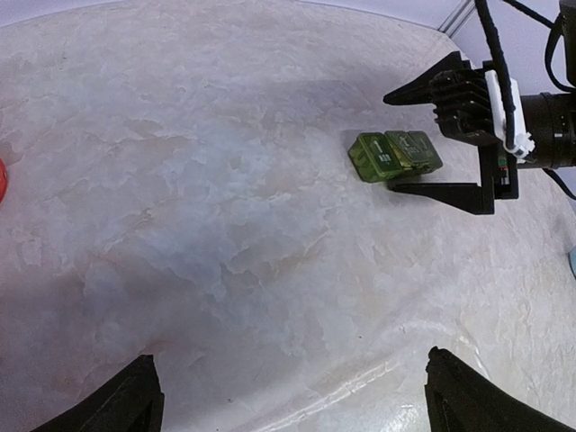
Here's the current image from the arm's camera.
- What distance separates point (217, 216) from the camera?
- Point (217, 216) sits about 0.194 meters away.
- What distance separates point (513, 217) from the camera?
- Point (513, 217) sits about 0.329 meters away.
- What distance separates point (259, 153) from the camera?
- Point (259, 153) sits about 0.228 meters away.
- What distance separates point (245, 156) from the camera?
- Point (245, 156) sits about 0.223 meters away.
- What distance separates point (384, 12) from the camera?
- Point (384, 12) sits about 0.511 meters away.
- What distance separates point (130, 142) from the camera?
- Point (130, 142) sits about 0.195 meters away.
